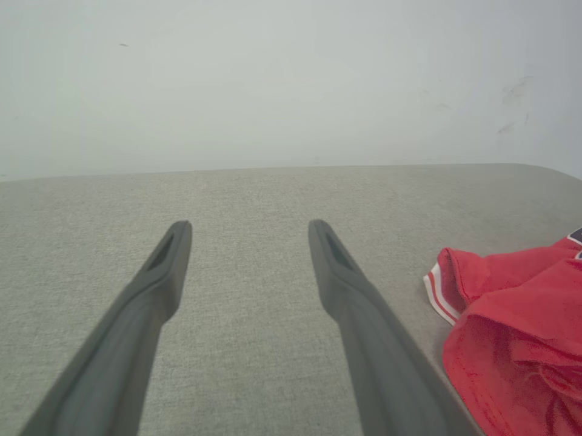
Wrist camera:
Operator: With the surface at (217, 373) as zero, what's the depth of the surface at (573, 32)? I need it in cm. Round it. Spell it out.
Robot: Forty-eight centimetres
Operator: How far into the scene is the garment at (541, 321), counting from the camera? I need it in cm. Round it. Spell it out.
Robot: Nineteen centimetres
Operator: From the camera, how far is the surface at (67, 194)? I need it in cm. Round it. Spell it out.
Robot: Thirty-four centimetres
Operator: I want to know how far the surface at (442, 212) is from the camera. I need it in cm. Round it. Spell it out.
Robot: Thirty-eight centimetres
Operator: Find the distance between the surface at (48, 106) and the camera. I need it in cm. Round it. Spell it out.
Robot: Forty-seven centimetres
